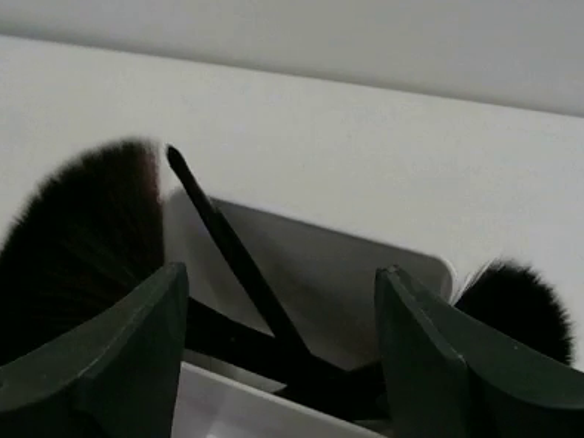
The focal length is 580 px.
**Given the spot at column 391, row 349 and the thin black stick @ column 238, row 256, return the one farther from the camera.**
The thin black stick @ column 238, row 256

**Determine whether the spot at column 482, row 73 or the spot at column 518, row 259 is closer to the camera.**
The spot at column 518, row 259

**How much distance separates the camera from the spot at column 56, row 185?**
16.3 centimeters

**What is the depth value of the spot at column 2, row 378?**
8.2 centimeters

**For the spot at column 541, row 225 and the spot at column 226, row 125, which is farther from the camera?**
The spot at column 226, row 125

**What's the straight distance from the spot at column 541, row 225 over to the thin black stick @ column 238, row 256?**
20.2 centimeters

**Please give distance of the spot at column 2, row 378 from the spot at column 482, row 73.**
33.1 centimeters

